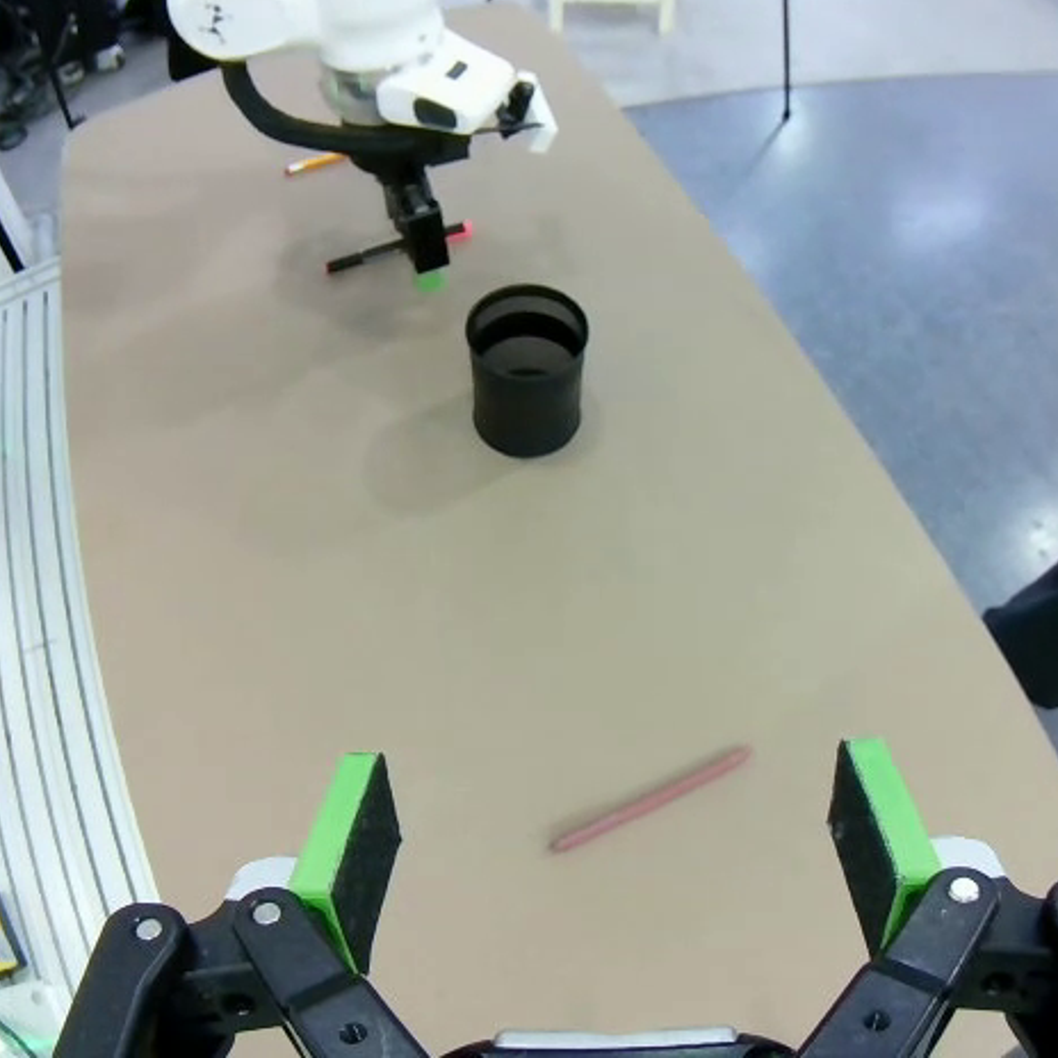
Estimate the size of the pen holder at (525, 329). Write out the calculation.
Physical span: about 12.3 cm
Opposite edges: (526, 286), (526, 457)
Span in pixels = 457 - 286 = 171 px
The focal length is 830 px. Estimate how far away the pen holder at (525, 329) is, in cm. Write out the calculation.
Distance = focal length * physical span / span in pixels = 830 * 12.3 / 171 = 59.7 cm
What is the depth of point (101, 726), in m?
0.610
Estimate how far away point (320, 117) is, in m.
0.775
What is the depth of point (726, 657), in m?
0.549
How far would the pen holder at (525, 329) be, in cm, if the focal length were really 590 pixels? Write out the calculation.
Distance = focal length * physical span / span in pixels = 590 * 12.3 / 171 = 42.4 cm
